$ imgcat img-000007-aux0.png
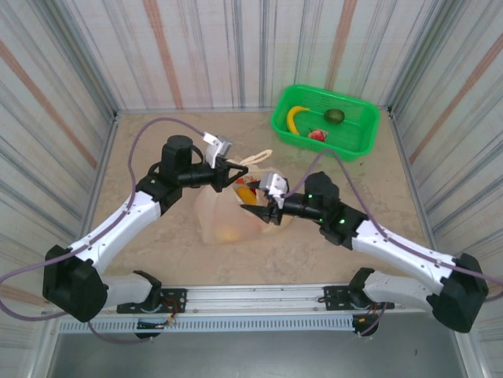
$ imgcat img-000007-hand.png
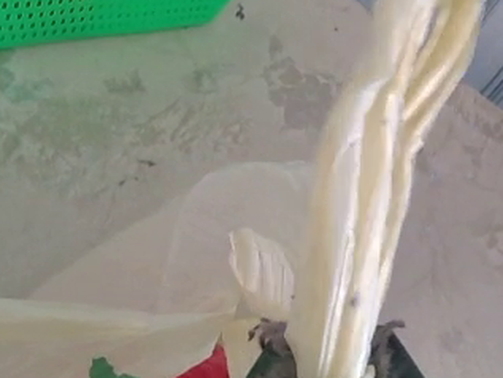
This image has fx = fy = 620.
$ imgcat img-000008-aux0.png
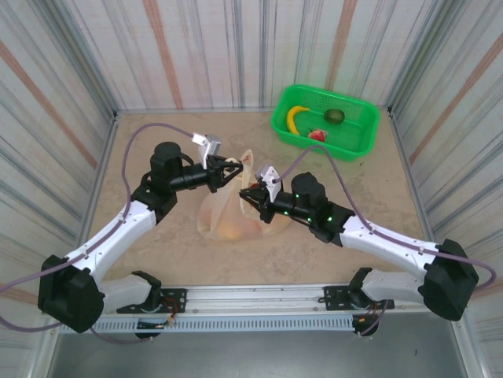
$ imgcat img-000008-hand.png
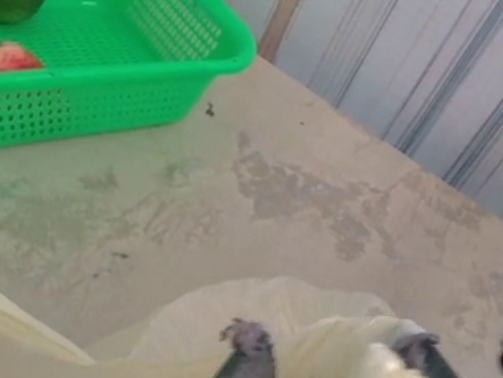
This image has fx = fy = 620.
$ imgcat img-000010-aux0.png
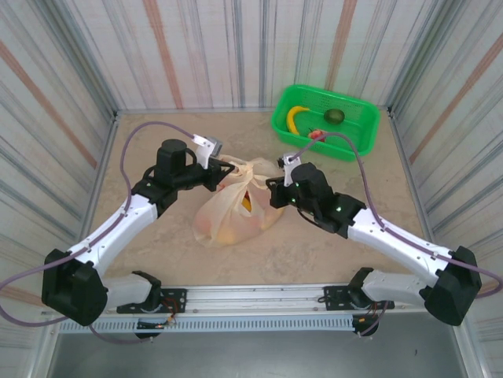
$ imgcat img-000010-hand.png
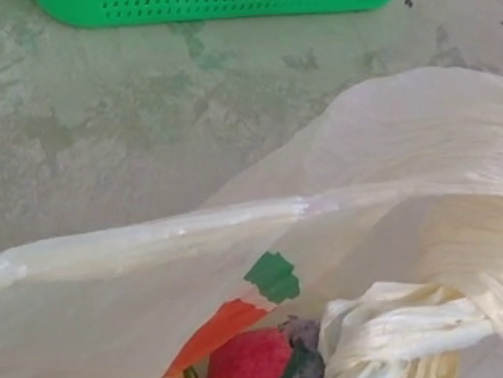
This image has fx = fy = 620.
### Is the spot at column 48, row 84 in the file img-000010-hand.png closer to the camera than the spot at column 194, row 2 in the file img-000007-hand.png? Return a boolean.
True

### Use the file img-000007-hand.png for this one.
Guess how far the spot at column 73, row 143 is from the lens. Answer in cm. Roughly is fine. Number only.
43

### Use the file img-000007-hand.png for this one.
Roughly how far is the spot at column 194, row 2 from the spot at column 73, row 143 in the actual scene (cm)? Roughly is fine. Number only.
16

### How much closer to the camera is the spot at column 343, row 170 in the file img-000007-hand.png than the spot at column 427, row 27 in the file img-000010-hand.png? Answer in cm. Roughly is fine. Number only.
47

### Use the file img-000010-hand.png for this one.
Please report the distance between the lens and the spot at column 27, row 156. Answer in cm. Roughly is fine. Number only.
38

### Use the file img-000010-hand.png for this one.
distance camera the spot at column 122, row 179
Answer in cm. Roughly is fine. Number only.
39

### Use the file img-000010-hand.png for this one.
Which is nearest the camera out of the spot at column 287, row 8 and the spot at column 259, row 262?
spot at column 259, row 262

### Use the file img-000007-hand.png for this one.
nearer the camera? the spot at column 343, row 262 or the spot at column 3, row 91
spot at column 343, row 262

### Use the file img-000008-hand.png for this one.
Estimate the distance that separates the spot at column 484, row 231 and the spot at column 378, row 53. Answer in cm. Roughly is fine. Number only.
25

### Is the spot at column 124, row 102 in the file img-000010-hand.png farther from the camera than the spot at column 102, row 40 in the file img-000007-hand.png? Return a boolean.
False

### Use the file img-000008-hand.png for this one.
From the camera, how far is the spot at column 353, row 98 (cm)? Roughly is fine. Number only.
79

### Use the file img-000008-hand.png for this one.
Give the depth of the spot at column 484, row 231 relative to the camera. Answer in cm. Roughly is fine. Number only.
67

